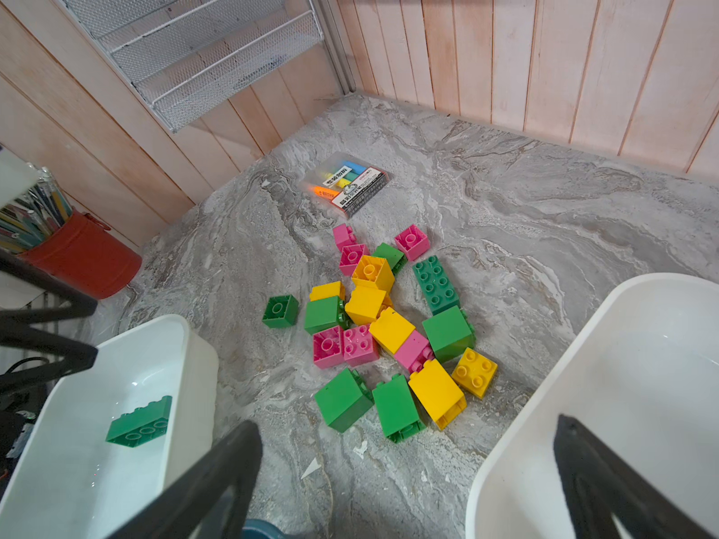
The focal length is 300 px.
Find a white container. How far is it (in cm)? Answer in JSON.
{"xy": [82, 483], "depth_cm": 30.9}
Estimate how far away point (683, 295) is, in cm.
22.6
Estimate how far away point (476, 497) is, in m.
0.178
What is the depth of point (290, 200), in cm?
53.2
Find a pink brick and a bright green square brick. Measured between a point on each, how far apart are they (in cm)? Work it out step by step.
Pink brick: at (360, 346), depth ≈ 30.7 cm
Bright green square brick: at (450, 333), depth ≈ 28.0 cm
Gap across the image ≈ 8.9 cm
Depth gap = 30.7 − 28.0 = 2.7 cm
Straight-line distance = √(gap across the image² + depth gap²) = √(8.9² + 2.7²) = 9.3 cm
